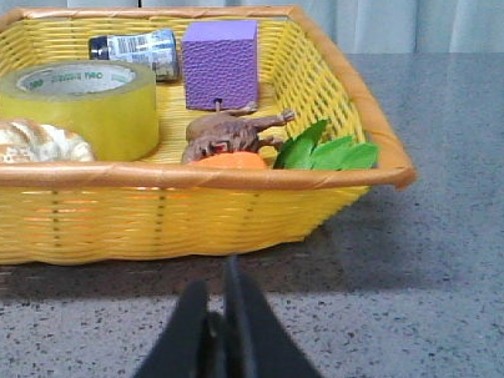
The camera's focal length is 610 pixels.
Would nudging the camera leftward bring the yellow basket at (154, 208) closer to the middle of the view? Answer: yes
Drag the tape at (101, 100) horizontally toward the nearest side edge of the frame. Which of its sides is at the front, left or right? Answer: left
